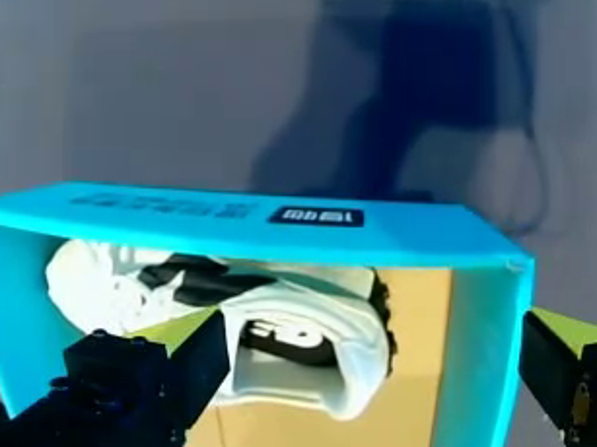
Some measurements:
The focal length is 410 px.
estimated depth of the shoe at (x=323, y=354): 29.2 centimetres
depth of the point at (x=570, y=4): 25.8 centimetres
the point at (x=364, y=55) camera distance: 29.7 centimetres
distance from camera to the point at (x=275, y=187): 32.9 centimetres
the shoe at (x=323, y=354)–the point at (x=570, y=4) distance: 35.4 centimetres
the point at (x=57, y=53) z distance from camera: 33.9 centimetres
